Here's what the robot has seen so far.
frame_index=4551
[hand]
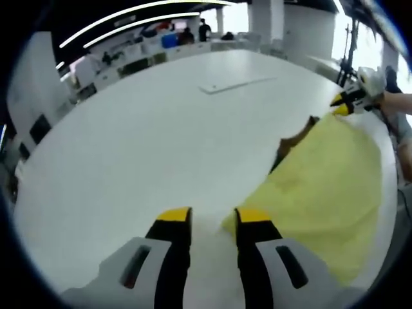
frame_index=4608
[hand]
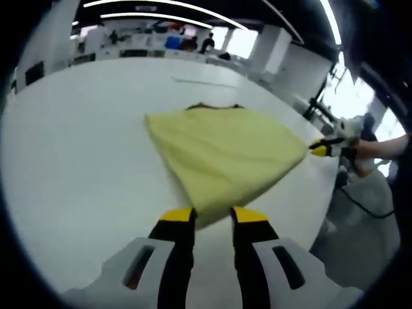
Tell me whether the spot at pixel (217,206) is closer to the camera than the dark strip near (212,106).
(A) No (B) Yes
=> (B) Yes
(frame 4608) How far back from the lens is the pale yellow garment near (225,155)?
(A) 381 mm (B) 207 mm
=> (B) 207 mm
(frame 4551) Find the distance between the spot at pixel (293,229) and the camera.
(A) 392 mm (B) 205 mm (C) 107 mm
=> (C) 107 mm
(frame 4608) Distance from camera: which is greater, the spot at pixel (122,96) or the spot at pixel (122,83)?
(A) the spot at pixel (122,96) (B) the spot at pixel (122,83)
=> (B) the spot at pixel (122,83)
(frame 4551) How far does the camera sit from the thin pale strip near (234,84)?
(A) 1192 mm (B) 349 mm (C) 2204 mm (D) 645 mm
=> (B) 349 mm
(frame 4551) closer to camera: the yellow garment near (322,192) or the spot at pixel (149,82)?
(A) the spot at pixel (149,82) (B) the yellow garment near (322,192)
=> (B) the yellow garment near (322,192)
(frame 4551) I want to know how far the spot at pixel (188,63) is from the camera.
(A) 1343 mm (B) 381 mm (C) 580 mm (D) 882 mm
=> (C) 580 mm
